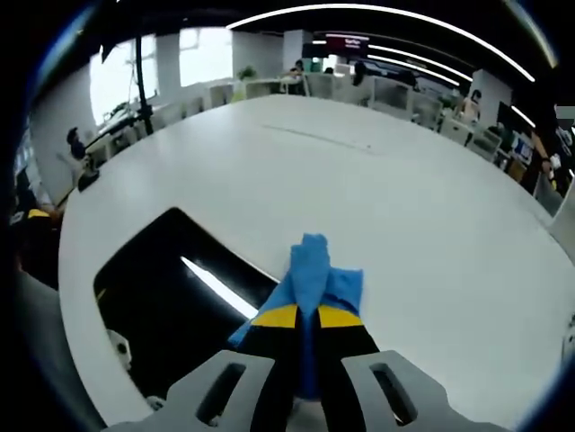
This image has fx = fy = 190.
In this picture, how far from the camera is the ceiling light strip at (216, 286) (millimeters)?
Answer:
About 138mm.
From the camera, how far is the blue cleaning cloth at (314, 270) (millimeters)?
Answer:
Around 120mm.
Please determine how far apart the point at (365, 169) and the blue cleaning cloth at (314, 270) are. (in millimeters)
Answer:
Estimated: 235mm.
